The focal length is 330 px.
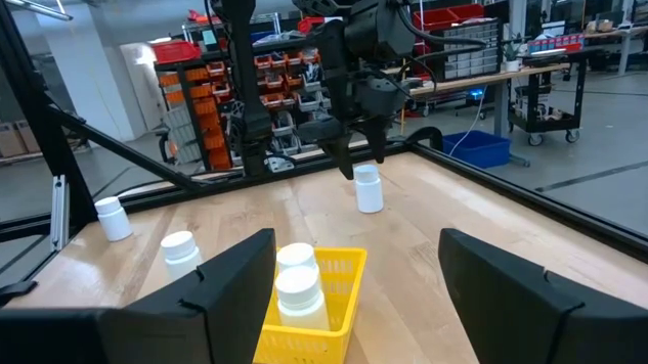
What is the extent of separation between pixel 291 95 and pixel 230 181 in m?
1.439

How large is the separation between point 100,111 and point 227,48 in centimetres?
449.7

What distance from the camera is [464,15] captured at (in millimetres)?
3438

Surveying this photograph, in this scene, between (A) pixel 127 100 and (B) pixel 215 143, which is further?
(A) pixel 127 100

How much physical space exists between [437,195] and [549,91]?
3.089 m

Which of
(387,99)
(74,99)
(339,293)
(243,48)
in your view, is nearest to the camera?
(339,293)

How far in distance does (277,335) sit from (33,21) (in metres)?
5.186

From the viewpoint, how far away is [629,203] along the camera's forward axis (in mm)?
1904

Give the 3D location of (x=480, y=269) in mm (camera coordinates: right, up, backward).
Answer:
(38, -22, -81)

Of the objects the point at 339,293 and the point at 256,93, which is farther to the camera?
the point at 256,93

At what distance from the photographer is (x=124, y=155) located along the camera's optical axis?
63.8 centimetres

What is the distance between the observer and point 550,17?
428.3 cm

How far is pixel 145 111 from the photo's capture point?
4.557 m

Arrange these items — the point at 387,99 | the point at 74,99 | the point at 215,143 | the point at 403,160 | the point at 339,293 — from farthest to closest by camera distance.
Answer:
the point at 74,99 > the point at 215,143 > the point at 403,160 > the point at 387,99 > the point at 339,293

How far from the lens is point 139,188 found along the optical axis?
756 millimetres

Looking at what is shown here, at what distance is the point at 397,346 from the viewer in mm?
280

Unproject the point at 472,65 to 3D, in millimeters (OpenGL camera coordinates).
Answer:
(1041, 815, -2316)

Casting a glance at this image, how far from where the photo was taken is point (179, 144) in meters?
2.504

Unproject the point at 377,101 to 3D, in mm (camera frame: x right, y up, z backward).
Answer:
(69, 104, -429)

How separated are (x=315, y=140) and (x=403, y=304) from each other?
0.232 m

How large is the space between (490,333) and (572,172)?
9.596 ft

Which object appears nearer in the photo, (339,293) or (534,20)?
(339,293)

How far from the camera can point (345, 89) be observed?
1.448ft
